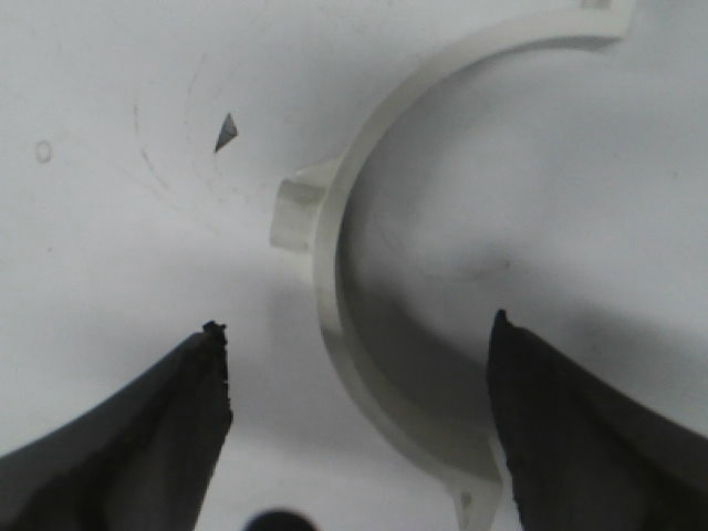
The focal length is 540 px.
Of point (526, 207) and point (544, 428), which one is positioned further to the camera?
point (526, 207)

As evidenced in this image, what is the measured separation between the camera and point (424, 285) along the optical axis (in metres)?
0.155

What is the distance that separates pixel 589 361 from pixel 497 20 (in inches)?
3.86

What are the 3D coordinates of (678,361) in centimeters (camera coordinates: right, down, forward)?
(9.3, 3.4, 15.7)

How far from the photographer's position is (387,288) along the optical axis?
0.155 meters

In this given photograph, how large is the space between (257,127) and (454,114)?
2.11 inches

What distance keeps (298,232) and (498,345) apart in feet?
0.204

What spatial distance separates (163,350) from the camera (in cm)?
16.0

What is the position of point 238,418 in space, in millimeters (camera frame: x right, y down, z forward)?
(-35, 53, 163)

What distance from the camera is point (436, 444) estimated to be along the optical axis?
0.162 metres

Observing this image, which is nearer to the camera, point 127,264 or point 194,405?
point 194,405

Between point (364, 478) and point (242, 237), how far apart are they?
0.269ft

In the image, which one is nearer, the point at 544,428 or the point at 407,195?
the point at 544,428

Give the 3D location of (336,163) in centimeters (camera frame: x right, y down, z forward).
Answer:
(-0.5, -2.1, 14.9)

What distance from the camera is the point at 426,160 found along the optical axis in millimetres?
149

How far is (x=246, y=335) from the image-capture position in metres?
0.159

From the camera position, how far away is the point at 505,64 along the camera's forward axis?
144mm

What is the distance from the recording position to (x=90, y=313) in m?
0.159

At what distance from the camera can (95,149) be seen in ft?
0.494

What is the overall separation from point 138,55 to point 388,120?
69mm

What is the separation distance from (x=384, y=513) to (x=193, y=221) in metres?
0.106
